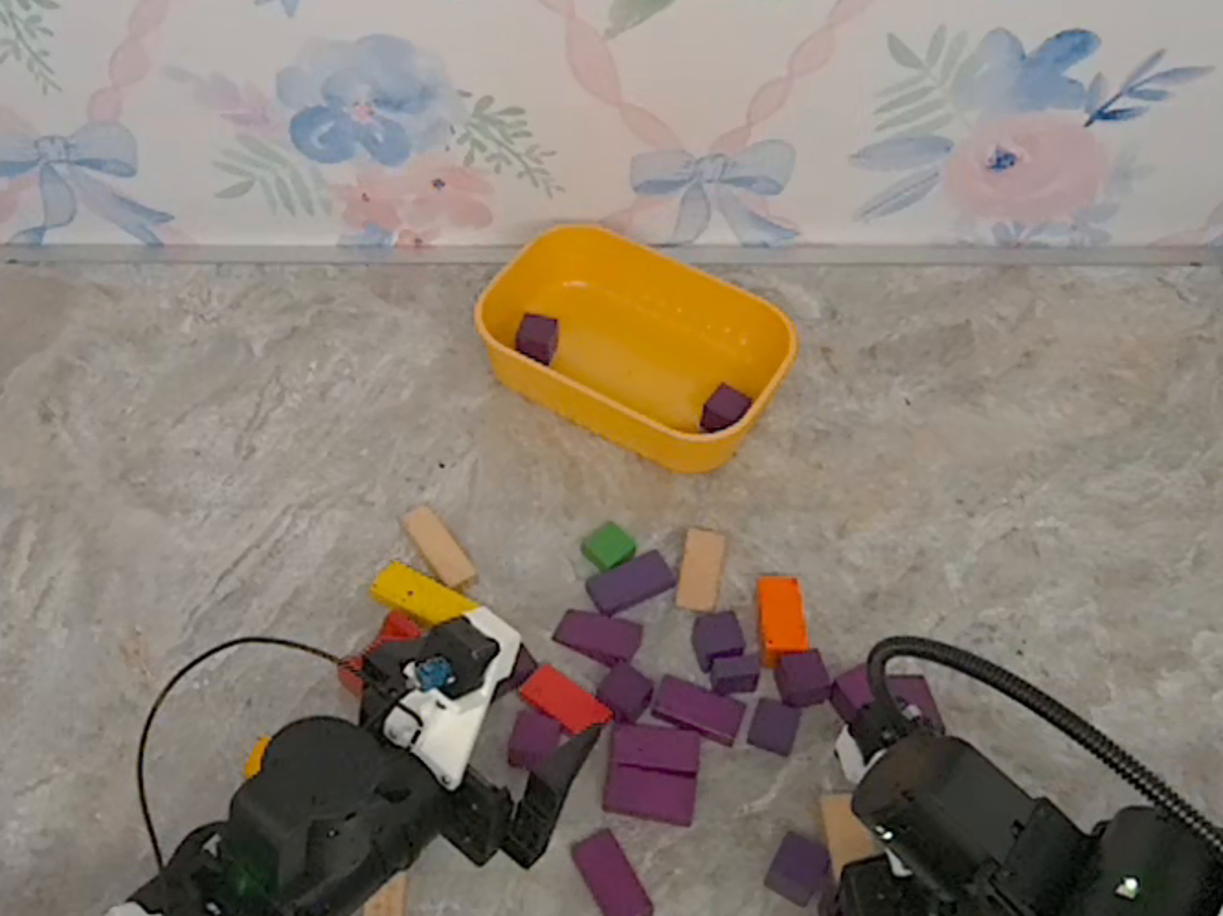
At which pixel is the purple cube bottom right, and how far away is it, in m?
(801, 867), 0.866 m
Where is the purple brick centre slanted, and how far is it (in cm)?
(684, 705), 95.6 cm
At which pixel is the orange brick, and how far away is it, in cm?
(783, 606), 99.5 cm
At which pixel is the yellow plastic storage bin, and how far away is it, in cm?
(647, 333), 116.6 cm
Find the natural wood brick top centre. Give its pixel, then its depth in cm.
(700, 569), 102.4 cm
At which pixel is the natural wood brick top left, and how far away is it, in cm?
(445, 557), 102.5 cm
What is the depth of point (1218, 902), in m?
0.560
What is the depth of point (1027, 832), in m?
0.632
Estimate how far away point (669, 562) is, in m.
1.028
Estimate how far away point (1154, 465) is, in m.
1.095
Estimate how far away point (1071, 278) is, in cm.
122.4
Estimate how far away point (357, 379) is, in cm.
114.5
